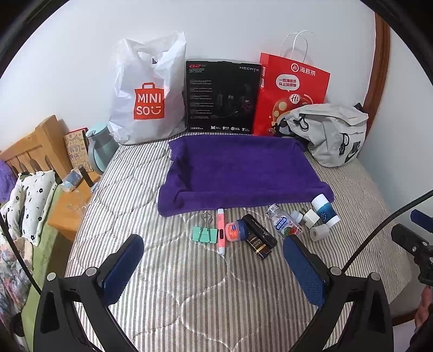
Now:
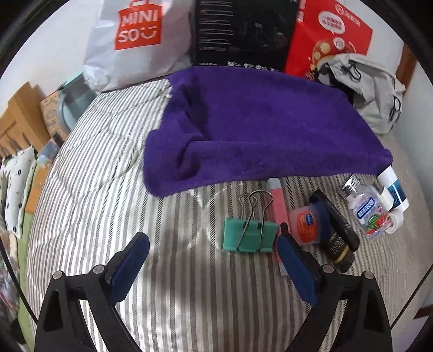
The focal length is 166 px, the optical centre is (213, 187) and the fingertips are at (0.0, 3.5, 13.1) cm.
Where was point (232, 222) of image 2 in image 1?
[196, 227]
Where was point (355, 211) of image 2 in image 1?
[274, 225]
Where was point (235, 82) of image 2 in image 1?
[212, 148]
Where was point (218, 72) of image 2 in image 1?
[201, 140]
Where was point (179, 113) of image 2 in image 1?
[175, 175]
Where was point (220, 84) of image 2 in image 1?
[202, 149]
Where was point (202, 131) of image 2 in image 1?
[187, 186]
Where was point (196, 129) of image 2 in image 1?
[183, 185]
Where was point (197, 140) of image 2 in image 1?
[184, 191]
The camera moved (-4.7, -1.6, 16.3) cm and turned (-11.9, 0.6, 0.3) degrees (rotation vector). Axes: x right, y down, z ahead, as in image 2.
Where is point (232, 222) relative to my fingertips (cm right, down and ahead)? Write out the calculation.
Same point in image 1: (196, 227)
Lens distortion: small
With the camera's turn undone = (196, 227) rotated by (11.9, -0.6, -0.3) degrees = (195, 192)
Shift in x = 195 - 232 = -37 px
Pixels from centre = 195 - 213 = -18 px
Depth = (focal length × move right - pixels from centre × move ahead) / shift = (166 × (-4.7) - (-18) × 16.3) / (-37) = (-780.2 - (-293.4)) / (-37) = -486.8 / (-37) = 13.2 cm
Right of the camera = (x - centre x) × depth / focal length = (232 - 213) × 13.2 / 166 = 1.5 cm
Down from the camera = (y - centre y) × depth / focal length = (222 - 187) × 13.2 / 166 = 2.8 cm
Offset = (right, down, depth) - fingertips = (1.5, 2.8, 13.2) - (0.0, 3.5, 13.1) = (1.5, -0.7, 0.1) cm
If I closed now, would that point be between the fingertips? yes
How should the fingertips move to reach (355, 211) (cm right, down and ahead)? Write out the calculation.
Same point in image 1: (274, 225)
Lens distortion: too large to triangulate
Depth ≈ 13.6 cm
Right of the camera ≈ 16.0 cm
Down from the camera ≈ 2.8 cm
Offset = (right, down, depth) - fingertips = (16.0, 2.8, 13.6) - (0.0, 3.5, 13.1) = (16.0, -0.7, 0.5) cm
If I closed now, would that point be between the fingertips? no
